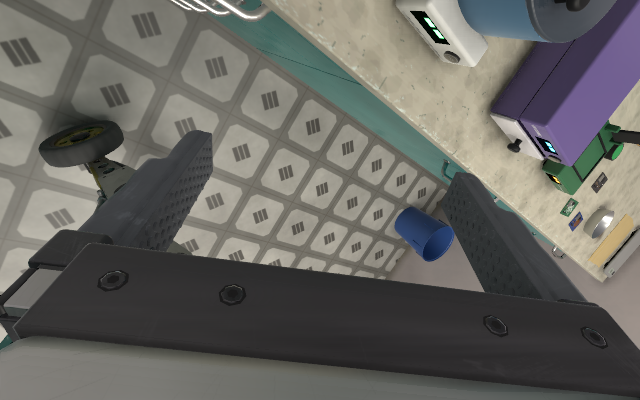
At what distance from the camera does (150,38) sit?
0.997m

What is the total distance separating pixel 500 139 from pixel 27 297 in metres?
0.628

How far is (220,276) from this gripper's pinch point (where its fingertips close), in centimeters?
9.8

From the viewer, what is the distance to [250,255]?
1582mm

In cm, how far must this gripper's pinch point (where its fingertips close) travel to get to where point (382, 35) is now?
27.4

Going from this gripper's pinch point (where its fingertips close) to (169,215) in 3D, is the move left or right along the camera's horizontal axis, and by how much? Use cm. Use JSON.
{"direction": "left", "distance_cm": 5.5}

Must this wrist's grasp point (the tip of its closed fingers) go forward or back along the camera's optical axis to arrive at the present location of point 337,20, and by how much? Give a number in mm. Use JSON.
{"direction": "forward", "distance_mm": 176}

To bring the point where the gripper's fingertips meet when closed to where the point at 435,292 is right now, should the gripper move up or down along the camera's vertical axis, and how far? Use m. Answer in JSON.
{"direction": "down", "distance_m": 0.033}

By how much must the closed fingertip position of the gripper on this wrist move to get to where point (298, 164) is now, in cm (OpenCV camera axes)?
(-10.3, -14.7, 131.6)

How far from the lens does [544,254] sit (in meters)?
0.107

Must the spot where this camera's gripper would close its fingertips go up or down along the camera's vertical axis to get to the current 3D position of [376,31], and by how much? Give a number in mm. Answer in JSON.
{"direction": "up", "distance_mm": 170}

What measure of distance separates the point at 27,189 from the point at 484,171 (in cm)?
129.6

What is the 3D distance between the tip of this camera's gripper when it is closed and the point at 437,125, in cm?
36.8

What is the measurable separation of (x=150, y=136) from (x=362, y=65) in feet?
3.252

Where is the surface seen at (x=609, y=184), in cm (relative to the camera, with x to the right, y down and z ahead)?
(80.7, -4.3, 90.8)

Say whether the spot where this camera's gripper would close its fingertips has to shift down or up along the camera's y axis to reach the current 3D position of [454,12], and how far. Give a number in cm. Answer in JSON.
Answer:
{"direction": "up", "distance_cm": 17.3}

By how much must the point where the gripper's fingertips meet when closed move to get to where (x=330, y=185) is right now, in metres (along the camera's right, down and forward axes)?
(0.046, -0.058, 1.464)

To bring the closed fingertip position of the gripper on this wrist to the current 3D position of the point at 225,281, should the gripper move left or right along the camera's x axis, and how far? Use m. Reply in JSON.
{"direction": "left", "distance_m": 0.024}

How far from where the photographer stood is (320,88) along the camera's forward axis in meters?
1.014

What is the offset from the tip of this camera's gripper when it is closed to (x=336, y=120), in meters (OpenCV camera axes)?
(0.067, -0.341, 1.302)
